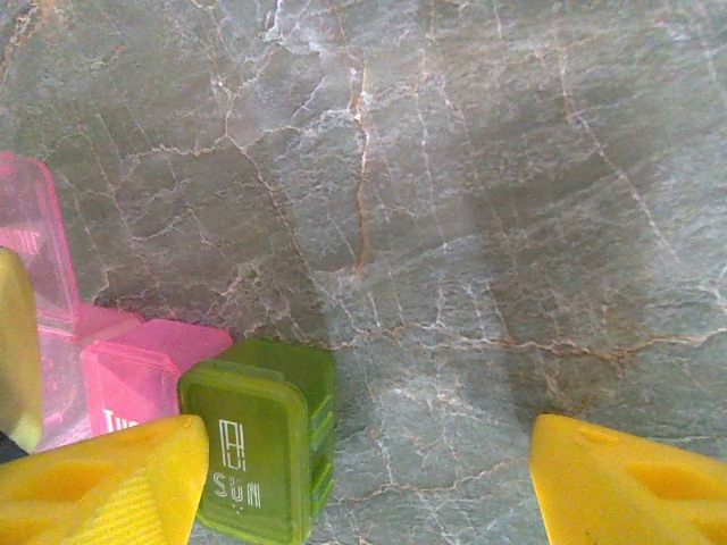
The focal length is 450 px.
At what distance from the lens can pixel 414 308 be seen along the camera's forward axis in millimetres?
96

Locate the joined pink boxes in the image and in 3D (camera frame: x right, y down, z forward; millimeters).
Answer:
(136, 380), at (-52, 25, 99)

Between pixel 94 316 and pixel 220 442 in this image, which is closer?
pixel 220 442

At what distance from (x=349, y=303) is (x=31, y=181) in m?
0.097

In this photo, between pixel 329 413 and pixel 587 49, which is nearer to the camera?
pixel 587 49

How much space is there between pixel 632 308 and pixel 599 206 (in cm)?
2.0

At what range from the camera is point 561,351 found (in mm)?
88

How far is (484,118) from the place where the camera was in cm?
8.3

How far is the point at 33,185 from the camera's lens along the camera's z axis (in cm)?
12.2

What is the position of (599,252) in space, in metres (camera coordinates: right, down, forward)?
(0.043, -0.003, 0.082)

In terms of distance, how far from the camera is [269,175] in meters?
0.100

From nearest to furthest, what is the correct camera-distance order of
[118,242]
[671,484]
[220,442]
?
[671,484], [220,442], [118,242]

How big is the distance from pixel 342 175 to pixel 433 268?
0.090 ft

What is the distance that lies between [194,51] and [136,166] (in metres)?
0.033

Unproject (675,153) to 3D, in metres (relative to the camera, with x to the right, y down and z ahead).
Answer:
(0.052, -0.019, 0.074)

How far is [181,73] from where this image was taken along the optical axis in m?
0.102

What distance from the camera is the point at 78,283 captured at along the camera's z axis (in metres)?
0.130

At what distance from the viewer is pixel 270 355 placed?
0.328 ft

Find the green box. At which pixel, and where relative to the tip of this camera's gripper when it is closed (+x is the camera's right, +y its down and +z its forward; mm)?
(256, 449), offset (-23, 1, -4)
